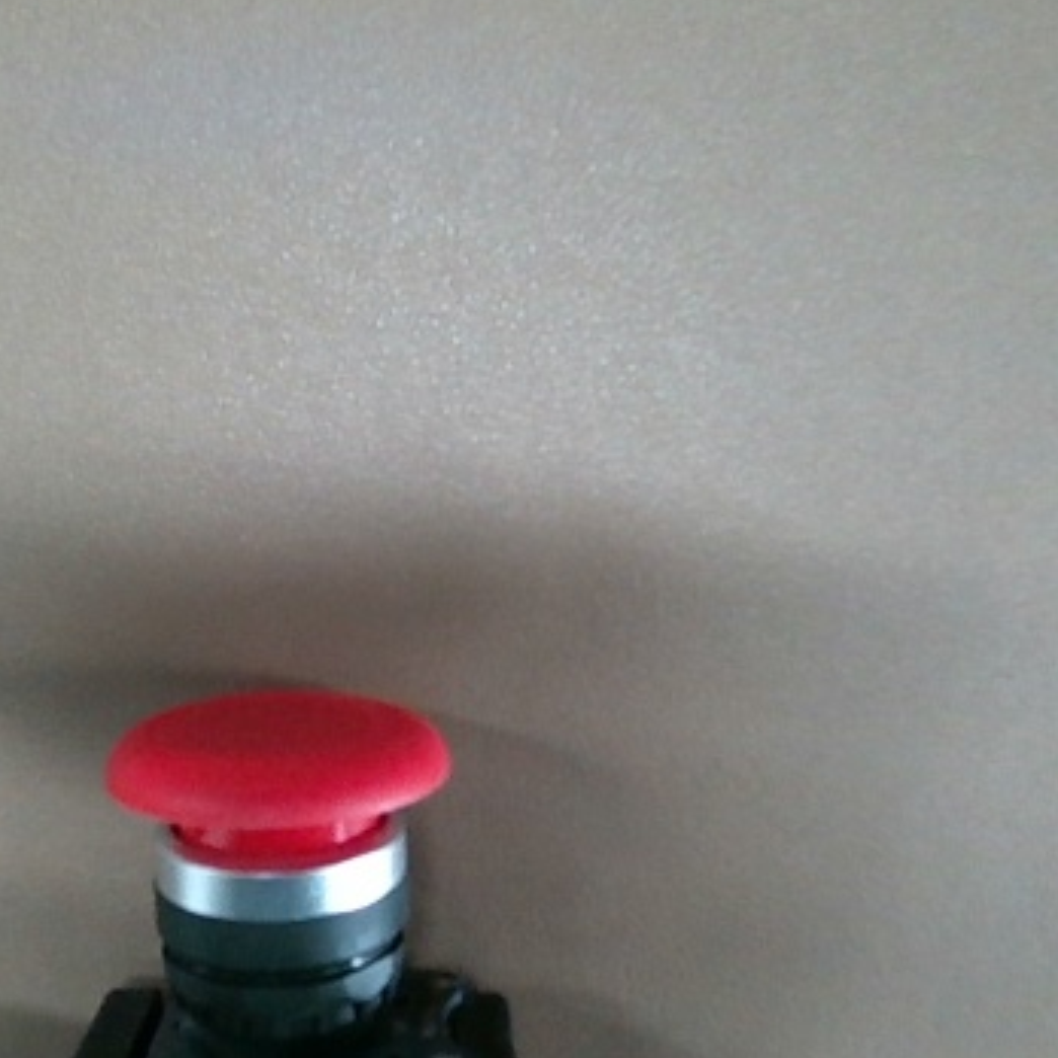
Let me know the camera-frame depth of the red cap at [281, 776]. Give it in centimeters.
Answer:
approx. 13.1 cm
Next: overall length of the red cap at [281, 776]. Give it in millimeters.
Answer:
approx. 39 mm
